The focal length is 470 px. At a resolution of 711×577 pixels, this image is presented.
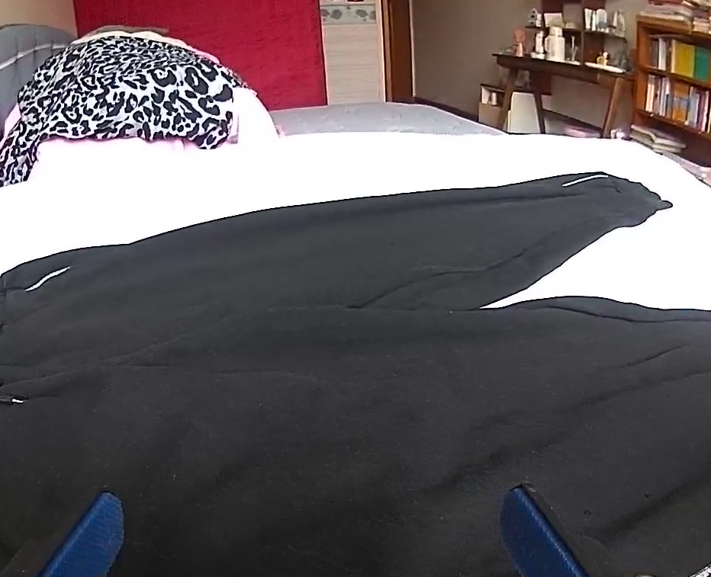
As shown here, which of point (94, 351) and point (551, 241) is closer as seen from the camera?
point (94, 351)

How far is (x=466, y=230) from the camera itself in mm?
437

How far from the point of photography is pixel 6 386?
0.704ft

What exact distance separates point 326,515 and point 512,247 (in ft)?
1.061

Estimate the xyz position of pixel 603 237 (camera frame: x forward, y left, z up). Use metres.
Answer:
(0.456, -0.267, 0.062)

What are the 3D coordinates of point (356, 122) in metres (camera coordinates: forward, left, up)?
(2.104, -0.017, 0.780)

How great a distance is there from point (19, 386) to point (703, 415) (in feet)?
1.297

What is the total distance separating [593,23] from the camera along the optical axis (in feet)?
7.902

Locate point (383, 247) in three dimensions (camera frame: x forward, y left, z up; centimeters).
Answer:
(38.5, -2.3, 3.4)

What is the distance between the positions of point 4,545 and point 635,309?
402 millimetres

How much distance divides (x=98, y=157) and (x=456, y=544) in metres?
1.061

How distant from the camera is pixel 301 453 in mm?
191

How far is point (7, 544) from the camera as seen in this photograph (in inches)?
5.20

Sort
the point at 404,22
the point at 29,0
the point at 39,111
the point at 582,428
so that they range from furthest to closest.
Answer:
the point at 404,22, the point at 29,0, the point at 39,111, the point at 582,428

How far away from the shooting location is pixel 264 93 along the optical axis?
322.9 cm

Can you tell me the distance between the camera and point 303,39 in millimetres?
3152

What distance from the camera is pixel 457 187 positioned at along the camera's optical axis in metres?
0.589

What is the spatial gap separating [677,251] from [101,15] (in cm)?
374.1

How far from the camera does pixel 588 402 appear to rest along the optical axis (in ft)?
0.723

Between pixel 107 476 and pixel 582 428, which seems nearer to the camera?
pixel 107 476

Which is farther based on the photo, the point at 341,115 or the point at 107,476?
the point at 341,115

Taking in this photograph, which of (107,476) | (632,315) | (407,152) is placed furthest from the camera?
(407,152)

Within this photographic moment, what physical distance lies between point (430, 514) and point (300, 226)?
297 mm
